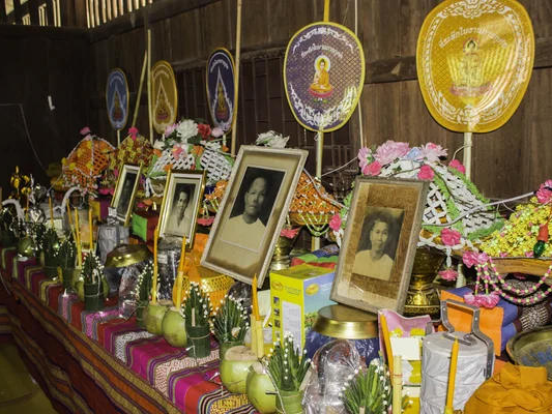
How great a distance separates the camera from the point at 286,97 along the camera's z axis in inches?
116

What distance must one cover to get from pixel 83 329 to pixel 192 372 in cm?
84

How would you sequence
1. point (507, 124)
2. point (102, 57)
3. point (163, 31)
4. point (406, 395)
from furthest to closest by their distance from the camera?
point (102, 57) > point (163, 31) > point (507, 124) > point (406, 395)

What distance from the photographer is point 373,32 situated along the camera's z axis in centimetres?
242

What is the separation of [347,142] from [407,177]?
99 cm

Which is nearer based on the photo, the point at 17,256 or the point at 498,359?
the point at 498,359

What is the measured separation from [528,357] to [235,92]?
7.43 feet

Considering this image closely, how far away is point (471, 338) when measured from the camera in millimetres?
1227

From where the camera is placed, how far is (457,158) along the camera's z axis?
2165mm

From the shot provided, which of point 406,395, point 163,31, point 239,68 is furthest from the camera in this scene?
point 163,31

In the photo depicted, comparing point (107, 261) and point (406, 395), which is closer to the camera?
point (406, 395)

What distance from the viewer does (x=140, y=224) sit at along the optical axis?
2864 millimetres

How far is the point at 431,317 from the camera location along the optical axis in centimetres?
167

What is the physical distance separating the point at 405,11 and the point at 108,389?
6.06 feet

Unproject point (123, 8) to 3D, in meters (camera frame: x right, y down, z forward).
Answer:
(-1.21, -1.57, 4.63)

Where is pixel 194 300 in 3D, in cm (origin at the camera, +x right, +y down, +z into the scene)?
(-25, 29, 181)

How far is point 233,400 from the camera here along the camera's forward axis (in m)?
1.54

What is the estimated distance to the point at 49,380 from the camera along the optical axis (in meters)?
3.16

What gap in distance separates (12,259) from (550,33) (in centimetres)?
305

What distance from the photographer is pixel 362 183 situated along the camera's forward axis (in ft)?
5.77

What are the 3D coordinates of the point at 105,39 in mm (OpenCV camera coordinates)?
(-1437, -1406, 4903)

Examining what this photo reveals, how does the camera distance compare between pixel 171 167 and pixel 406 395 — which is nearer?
pixel 406 395

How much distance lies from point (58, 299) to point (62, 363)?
42cm
